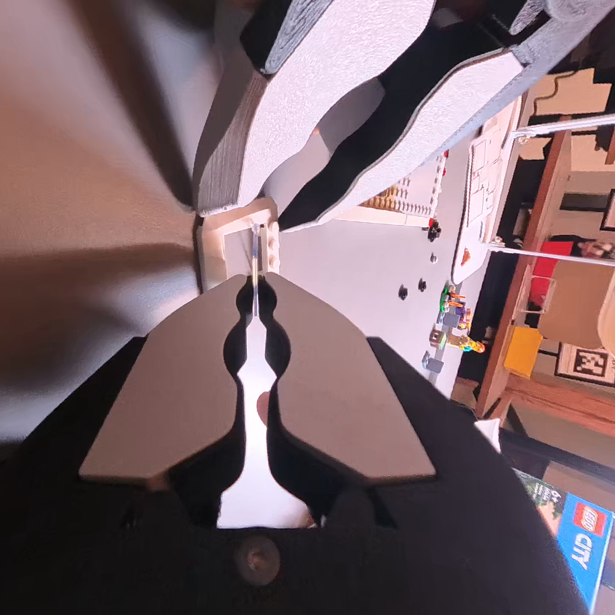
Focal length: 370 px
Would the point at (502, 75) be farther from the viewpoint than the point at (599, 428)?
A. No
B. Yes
A. No
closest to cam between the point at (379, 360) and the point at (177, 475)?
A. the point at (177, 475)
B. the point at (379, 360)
A. the point at (177, 475)
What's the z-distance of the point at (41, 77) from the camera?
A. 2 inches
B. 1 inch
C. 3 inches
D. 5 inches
C. 3 inches
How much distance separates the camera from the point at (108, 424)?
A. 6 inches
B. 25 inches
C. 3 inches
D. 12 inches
C. 3 inches
